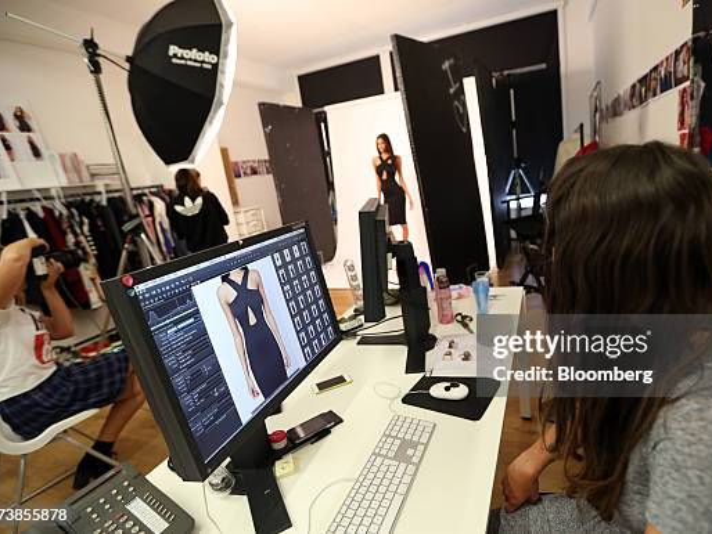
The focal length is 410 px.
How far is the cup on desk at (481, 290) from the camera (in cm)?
152.4
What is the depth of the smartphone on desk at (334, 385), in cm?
118.8
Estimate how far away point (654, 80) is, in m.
2.141
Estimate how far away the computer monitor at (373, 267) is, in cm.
128.5
